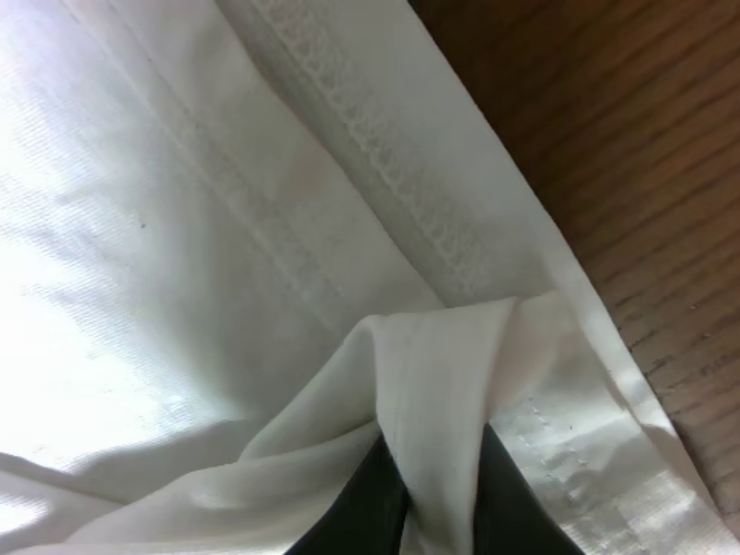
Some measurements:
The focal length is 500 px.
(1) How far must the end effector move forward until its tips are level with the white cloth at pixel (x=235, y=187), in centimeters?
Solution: 0.8 cm
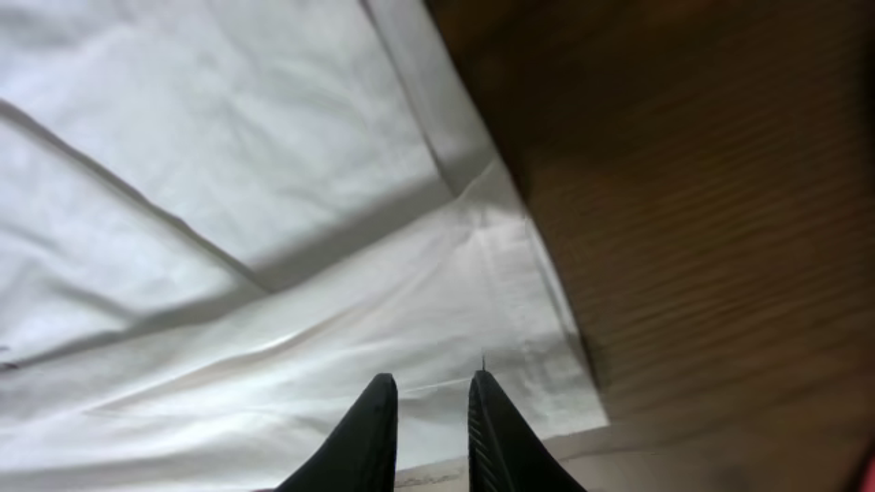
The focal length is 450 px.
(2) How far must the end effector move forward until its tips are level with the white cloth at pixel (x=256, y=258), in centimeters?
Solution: 11.0 cm
